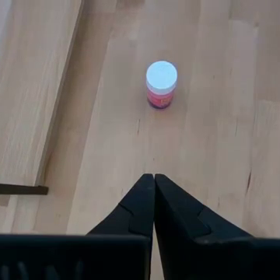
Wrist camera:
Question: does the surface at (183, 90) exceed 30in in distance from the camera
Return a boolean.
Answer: False

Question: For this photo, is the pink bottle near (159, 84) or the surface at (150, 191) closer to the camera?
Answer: It's the surface at (150, 191).

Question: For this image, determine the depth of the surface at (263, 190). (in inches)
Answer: Maybe 13.8in.

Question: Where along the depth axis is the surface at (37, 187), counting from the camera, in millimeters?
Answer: Estimated at 331mm.

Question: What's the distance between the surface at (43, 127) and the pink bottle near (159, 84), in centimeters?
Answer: roughly 16.6cm

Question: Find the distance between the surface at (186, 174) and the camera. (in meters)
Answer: The surface at (186, 174) sits about 0.361m away.

